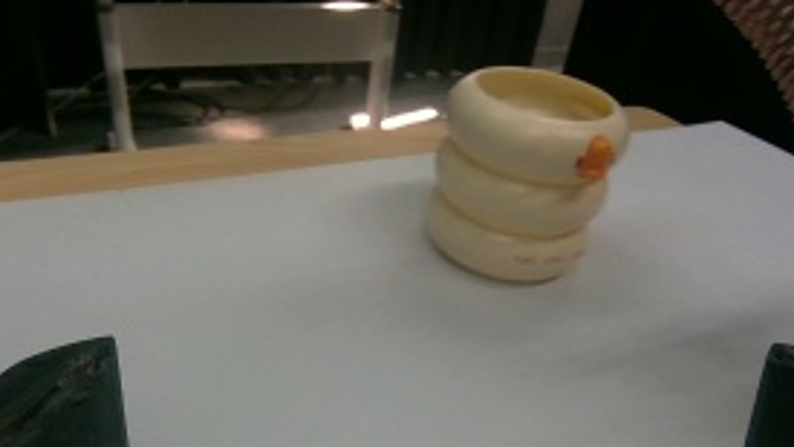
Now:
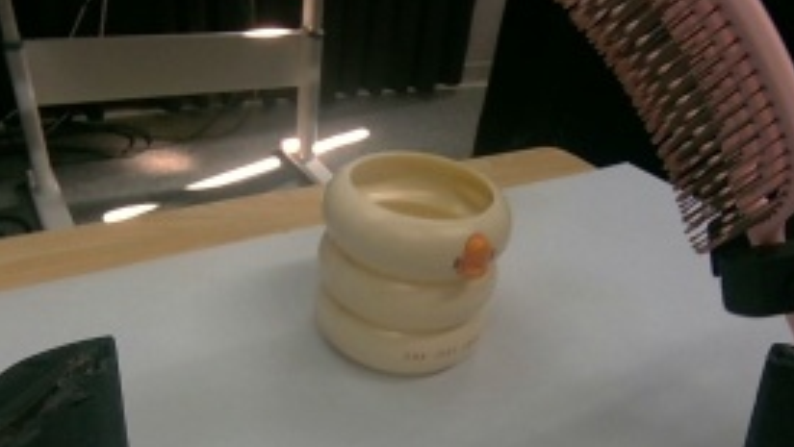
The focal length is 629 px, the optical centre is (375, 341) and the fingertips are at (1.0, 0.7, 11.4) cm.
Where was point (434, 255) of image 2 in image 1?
[557, 152]
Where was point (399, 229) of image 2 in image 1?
[524, 127]
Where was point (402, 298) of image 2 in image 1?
[518, 200]
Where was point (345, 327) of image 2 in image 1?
[456, 232]
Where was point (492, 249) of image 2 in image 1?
[612, 153]
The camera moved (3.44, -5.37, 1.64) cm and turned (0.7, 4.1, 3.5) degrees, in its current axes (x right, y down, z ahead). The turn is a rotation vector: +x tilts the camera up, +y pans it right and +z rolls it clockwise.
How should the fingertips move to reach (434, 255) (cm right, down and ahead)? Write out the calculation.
In image 1: (557, 152)
Lens distortion: small
Without the rotation = (557, 152) rotated by (-0.7, -4.1, -3.5) degrees = (497, 154)
Parallax in y = 154 - 255 = -101 px
Pixels from centre = 154 - 341 = -187 px
Depth = (focal length * move down - pixels from centre * move ahead) / parallax = (629 * (-5.37) - (-187) * 1.64) / (-101) = (-3377.73 - (-306.68)) / (-101) = -3071.05 / (-101) = 30.4 cm
Right of the camera = (x - centre x) * depth / focal length = (434 - 375) * 30.4 / 629 = 2.9 cm
Down from the camera = (y - centre y) * depth / focal length = (255 - 341) * 30.4 / 629 = -4.2 cm
Offset = (right, down, depth) - fingertips = (2.9, -4.2, 30.4) - (1.0, 0.7, 11.4) = (1.9, -4.9, 19.0) cm
Between the fingers? no
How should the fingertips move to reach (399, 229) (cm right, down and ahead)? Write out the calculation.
In image 1: (524, 127)
Lens distortion: small
Without the rotation = (524, 127) rotated by (-0.7, -4.1, -3.5) degrees = (464, 131)
Parallax in y = 131 - 229 = -98 px
Pixels from centre = 131 - 341 = -210 px
Depth = (focal length * move down - pixels from centre * move ahead) / parallax = (629 * (-5.37) - (-210) * 1.64) / (-98) = (-3377.73 - (-344.4)) / (-98) = -3033.33 / (-98) = 31.0 cm
Right of the camera = (x - centre x) * depth / focal length = (399 - 375) * 31.0 / 629 = 1.2 cm
Down from the camera = (y - centre y) * depth / focal length = (229 - 341) * 31.0 / 629 = -5.5 cm
Offset = (right, down, depth) - fingertips = (1.2, -5.5, 31.0) - (1.0, 0.7, 11.4) = (0.2, -6.2, 19.6) cm
Between the fingers? no
